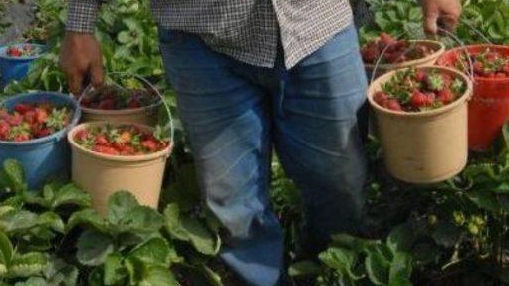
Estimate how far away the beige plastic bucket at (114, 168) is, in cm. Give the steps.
Opposite edges: (68, 144), (172, 144)
Real size: about 30.1 cm
Size in the image = 172 - 68 = 104 px
Focal length: about 970 px
Distance = focal length * real size / size in the image = 970 * 30.1 / 104 = 280.7 cm
